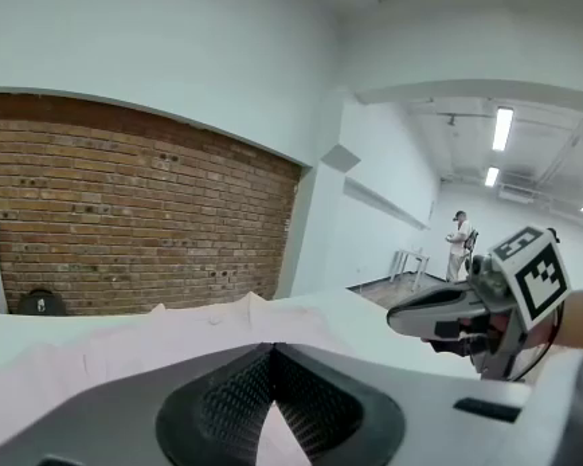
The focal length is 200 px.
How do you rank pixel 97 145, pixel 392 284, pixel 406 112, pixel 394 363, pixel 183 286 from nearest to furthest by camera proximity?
pixel 394 363
pixel 97 145
pixel 183 286
pixel 406 112
pixel 392 284

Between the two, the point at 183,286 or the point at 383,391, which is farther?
the point at 183,286

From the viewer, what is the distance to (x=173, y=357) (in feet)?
0.776

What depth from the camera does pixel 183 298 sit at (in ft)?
4.223

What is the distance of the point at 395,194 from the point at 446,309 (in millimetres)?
3404

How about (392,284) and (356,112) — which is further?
(392,284)

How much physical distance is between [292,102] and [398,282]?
4.348m

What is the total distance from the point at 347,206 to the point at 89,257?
8.121 ft

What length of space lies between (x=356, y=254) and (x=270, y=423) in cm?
289.8

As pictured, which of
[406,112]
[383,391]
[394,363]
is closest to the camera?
[383,391]

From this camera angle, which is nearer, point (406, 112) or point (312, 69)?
point (312, 69)

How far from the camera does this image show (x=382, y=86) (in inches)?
54.44

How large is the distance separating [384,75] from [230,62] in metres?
1.178

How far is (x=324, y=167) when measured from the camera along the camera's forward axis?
1.730 meters

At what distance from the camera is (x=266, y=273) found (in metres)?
1.792

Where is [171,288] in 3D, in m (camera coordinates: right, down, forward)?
(-0.821, 0.375, 1.214)

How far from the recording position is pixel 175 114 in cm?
92.5

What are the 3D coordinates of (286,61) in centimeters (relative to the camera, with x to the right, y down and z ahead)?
(-0.7, -130.9, 129.8)

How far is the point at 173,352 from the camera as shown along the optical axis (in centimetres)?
24.7

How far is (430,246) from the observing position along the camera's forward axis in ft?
17.900

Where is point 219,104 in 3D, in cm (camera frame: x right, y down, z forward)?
(-41.5, -78.7, 107.1)

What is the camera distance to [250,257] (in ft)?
5.360

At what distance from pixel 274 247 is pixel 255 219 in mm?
342
